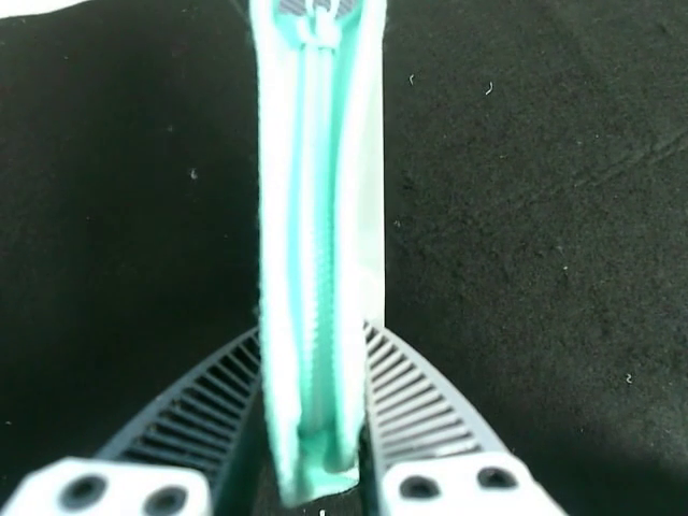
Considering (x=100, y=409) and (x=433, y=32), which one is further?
(x=433, y=32)

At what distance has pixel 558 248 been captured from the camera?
0.327m

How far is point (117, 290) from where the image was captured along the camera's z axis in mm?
315

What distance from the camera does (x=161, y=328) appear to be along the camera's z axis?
0.305 m

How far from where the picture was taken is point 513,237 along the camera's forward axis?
13.01 inches

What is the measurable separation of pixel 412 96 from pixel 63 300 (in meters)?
0.285

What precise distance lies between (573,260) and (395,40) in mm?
225

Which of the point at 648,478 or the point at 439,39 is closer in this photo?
the point at 648,478

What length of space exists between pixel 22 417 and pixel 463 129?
0.346 m

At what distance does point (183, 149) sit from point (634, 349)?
33.0cm

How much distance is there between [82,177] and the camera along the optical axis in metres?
0.346

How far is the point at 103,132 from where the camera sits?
36.0 cm

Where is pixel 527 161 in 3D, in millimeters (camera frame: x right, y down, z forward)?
(133, -69, 354)

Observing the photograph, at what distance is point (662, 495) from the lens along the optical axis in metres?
0.266

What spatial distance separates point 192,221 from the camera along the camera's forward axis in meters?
0.333

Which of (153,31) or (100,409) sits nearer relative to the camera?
(100,409)

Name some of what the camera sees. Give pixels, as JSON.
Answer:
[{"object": "zip", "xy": [320, 215]}]

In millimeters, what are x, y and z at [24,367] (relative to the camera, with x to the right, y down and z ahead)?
(-194, 67, 295)
